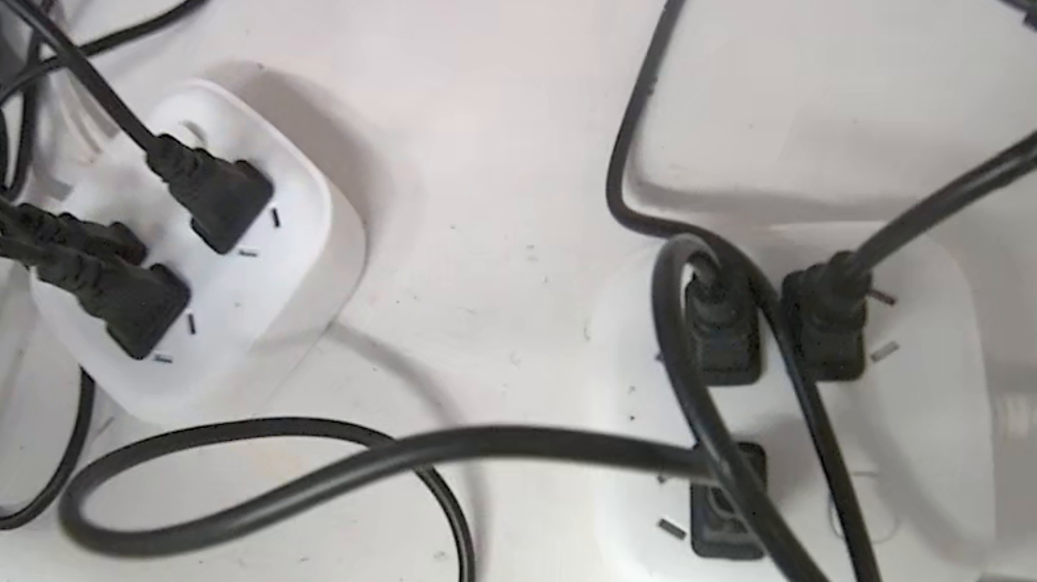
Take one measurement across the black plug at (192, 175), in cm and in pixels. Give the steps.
Real span: about 3.9 cm
Edge pixels: (151, 143), (252, 223)
Span in the image = sqrt((252 - 151)^2 + (223 - 143)^2) = 129 px
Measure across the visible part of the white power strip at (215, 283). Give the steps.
Real span: about 10.3 cm
Edge pixels: (86, 163), (298, 360)
Span in the image = sqrt((298 - 86)^2 + (360 - 163)^2) = 289 px
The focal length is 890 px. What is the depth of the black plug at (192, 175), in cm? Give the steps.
Depth = focal length * real span / span in the image = 890 * 3.9 / 129 = 26.9 cm
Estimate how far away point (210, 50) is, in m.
0.346
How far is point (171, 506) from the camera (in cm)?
30.4
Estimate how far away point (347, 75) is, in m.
0.325
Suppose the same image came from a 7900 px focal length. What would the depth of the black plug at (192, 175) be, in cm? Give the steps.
Depth = focal length * real span / span in the image = 7900 * 3.9 / 129 = 238.8 cm
